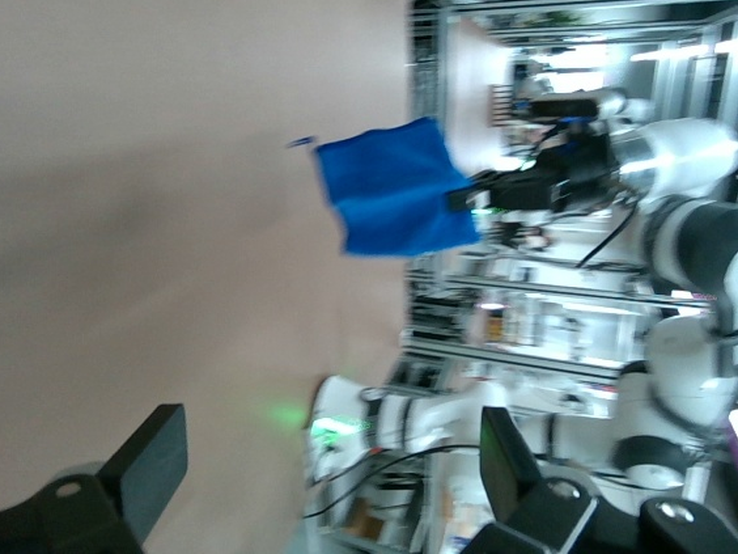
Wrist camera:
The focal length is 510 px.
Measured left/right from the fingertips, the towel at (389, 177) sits 3.4 cm right.
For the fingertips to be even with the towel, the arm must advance 35.1 cm.
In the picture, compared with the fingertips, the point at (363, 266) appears higher.
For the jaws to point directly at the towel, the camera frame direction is up.
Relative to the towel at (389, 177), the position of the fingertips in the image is lower.
